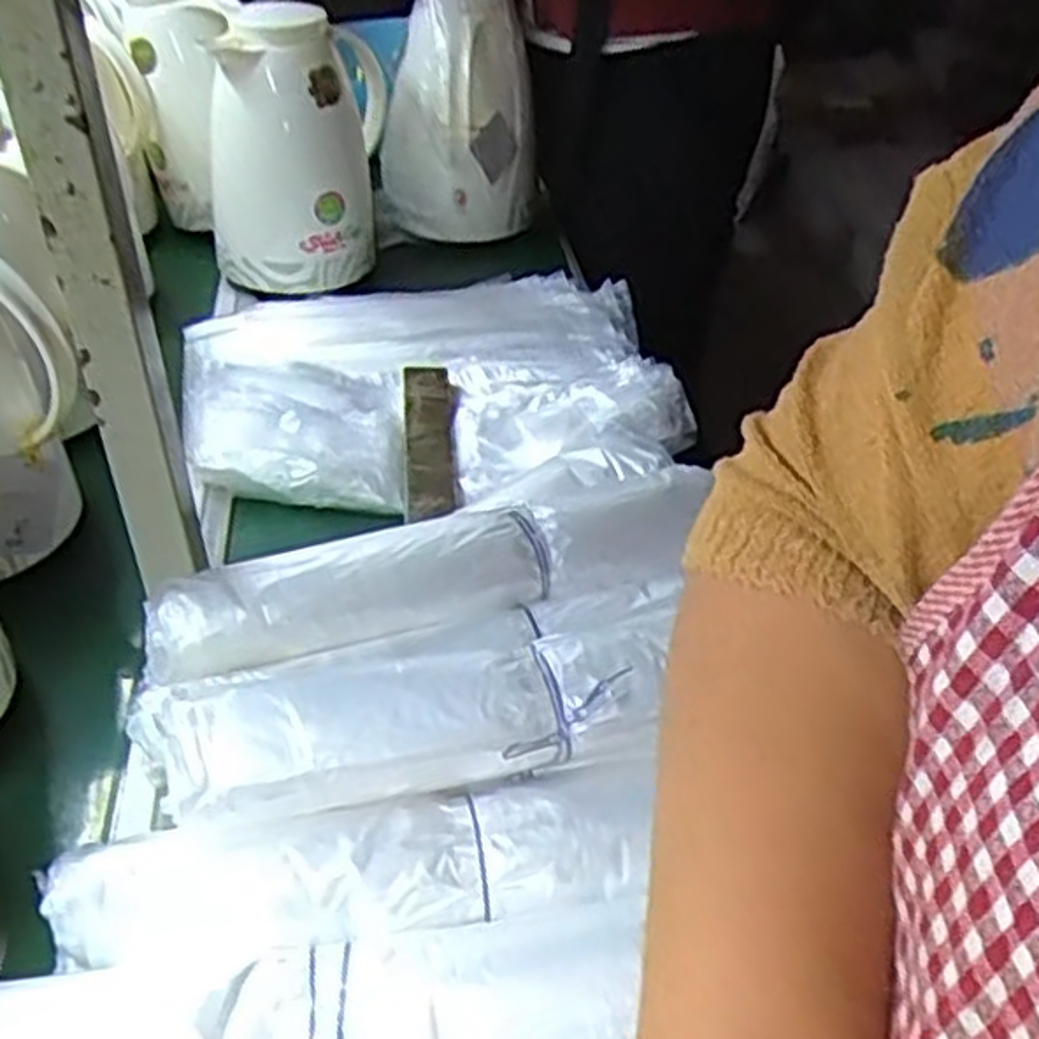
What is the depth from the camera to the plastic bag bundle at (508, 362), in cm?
92.7
